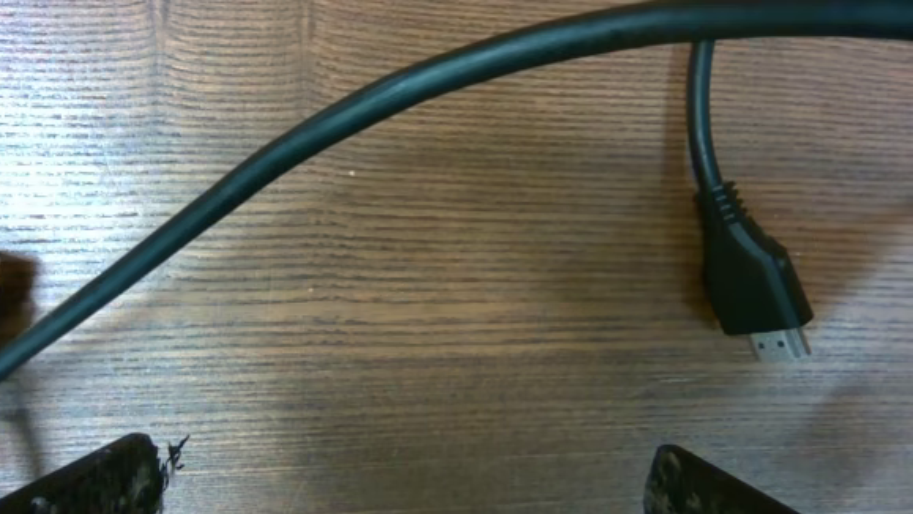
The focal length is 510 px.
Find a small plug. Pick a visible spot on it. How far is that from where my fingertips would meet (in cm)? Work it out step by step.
Where the fingertips would meet: at (404, 465), depth: about 9.5 cm
Small plug: at (749, 276), depth: about 13.7 cm
Forward = object depth - fingertip depth = 13.7 - 9.5 = 4.2 cm
Right of the fingertips: about 9.3 cm
Down from the fingertips: about -3.6 cm
Straight-line distance = sqrt(forward^2 + right^2 + down^2) = sqrt(4.2^2 + 9.3^2 + (-3.6)^2) = 10.8 cm
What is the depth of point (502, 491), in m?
0.151
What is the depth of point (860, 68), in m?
0.152
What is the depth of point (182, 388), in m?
0.137
